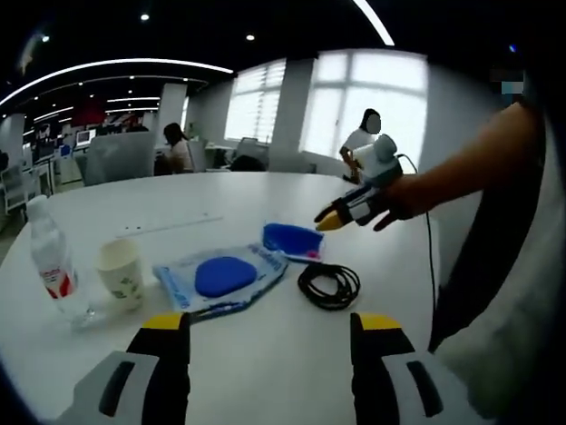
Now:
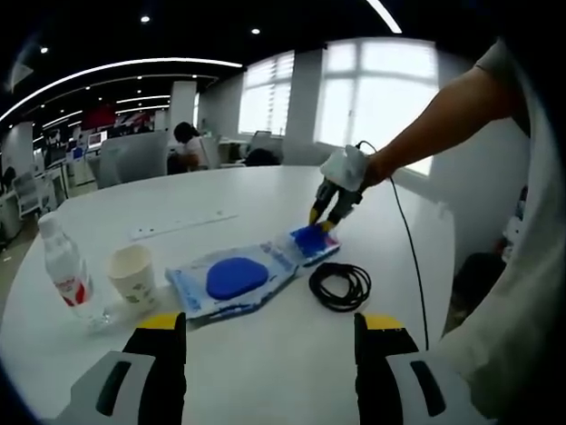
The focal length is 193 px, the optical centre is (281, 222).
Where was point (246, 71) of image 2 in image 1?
[236, 77]
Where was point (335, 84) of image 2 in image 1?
[323, 94]
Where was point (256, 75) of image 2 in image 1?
[246, 82]
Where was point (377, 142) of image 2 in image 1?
hidden
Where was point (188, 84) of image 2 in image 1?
[178, 87]
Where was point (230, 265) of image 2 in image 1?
[219, 264]
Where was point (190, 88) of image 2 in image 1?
[181, 91]
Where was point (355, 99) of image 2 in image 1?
[342, 109]
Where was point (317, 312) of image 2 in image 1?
[308, 311]
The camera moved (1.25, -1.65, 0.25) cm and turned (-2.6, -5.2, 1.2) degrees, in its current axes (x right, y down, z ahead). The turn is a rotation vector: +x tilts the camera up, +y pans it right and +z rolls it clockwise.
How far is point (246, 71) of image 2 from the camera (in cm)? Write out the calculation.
Same point in image 1: (236, 77)
Lens distortion: too large to triangulate
Depth ≈ 362.5 cm
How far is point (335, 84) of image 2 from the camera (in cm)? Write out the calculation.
Same point in image 1: (323, 94)
Lens distortion: too large to triangulate
Depth ≈ 221.2 cm
